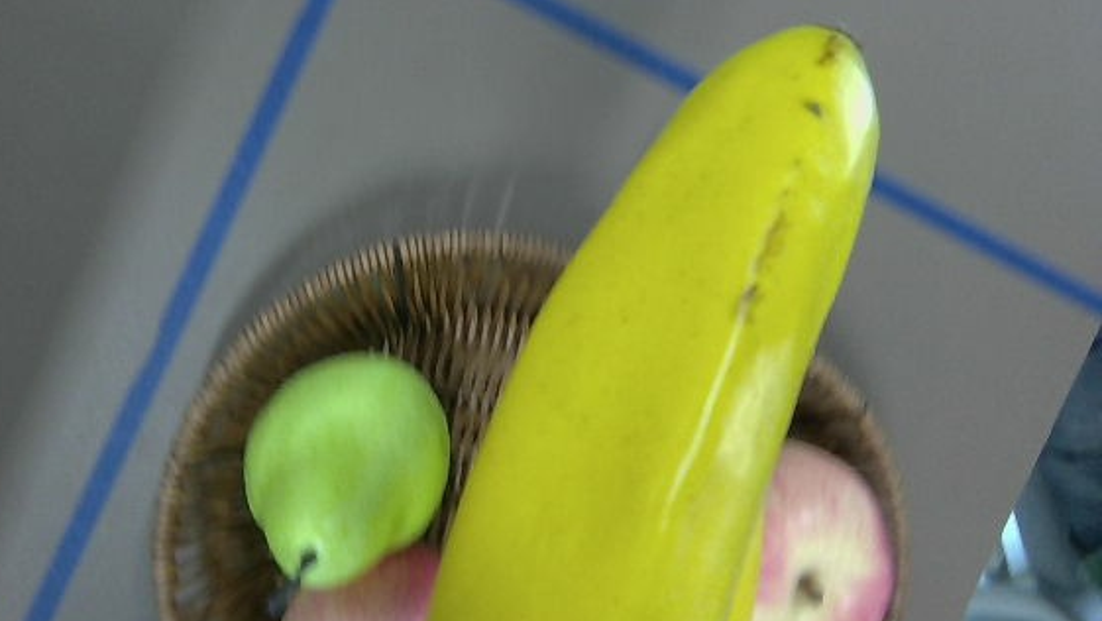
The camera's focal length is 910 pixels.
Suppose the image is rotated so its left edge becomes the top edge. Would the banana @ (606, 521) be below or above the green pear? below
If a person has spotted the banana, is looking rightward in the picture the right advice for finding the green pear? no
